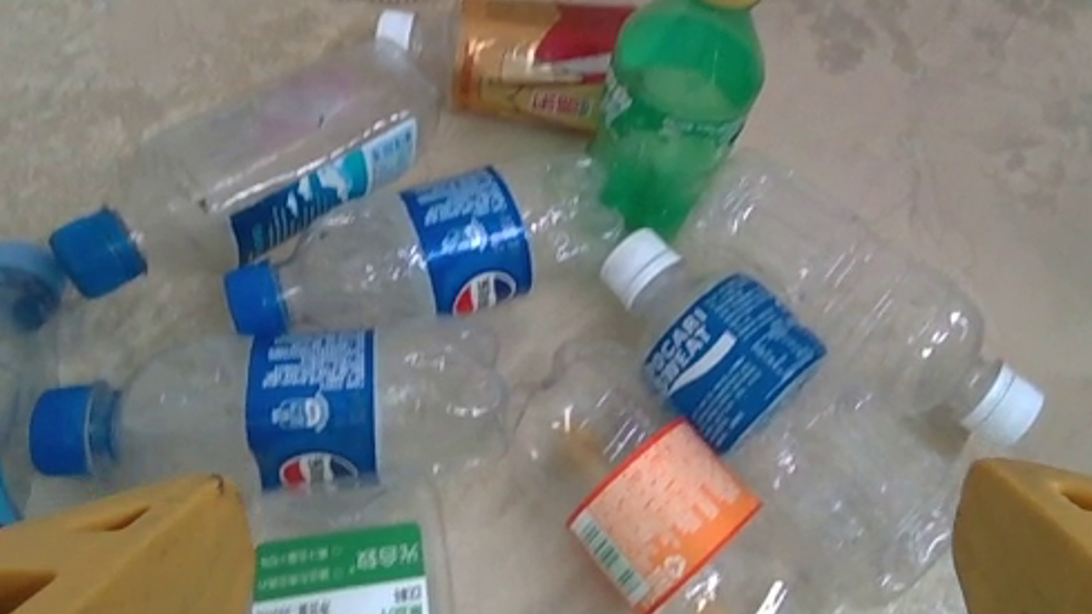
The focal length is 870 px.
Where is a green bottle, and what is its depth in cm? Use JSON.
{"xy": [688, 63], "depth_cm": 33.1}
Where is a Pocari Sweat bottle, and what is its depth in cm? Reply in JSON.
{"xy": [235, 179], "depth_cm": 34.2}
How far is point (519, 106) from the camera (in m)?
0.423
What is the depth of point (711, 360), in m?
0.323
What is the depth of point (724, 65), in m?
0.331
